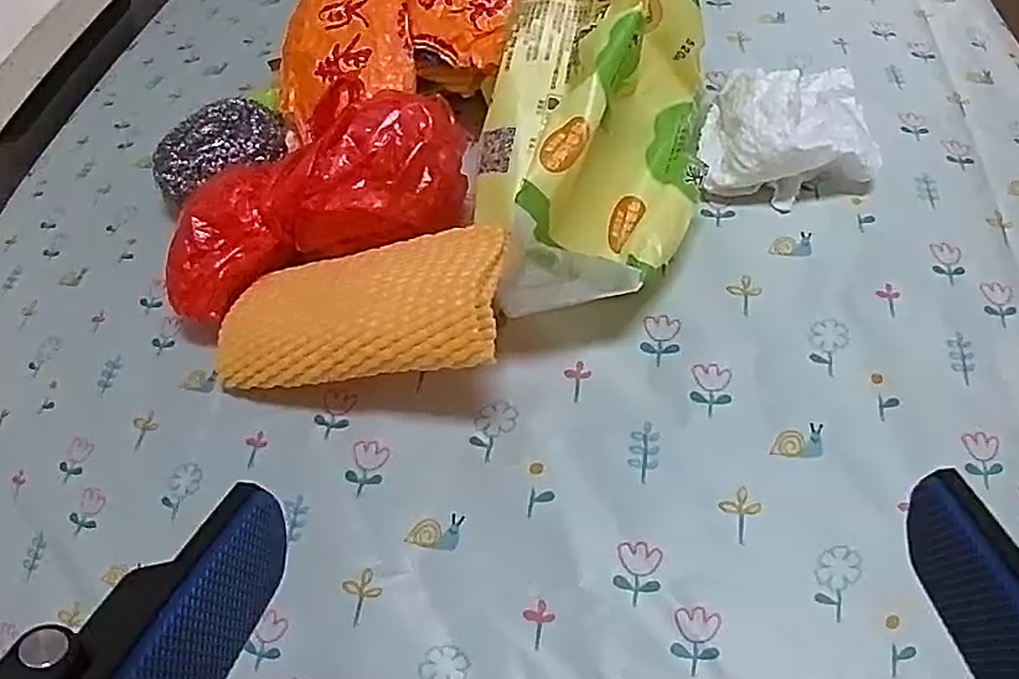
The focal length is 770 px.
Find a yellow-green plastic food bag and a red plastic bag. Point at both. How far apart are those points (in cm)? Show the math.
Yellow-green plastic food bag: pixel (590, 127), depth: about 26.8 cm
Red plastic bag: pixel (377, 177), depth: about 30.3 cm
Difference in the image plane: about 8.8 cm
Depth difference = 30.3 - 26.8 = 3.5 cm
Distance = sqrt(difference in the image plane^2 + depth difference^2) = sqrt(8.8^2 + 3.5^2) = 9.5 cm
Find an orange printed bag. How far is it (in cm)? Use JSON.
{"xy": [350, 21], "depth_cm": 39.0}
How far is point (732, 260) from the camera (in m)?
0.331
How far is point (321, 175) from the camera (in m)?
0.304
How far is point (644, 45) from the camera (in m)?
0.312
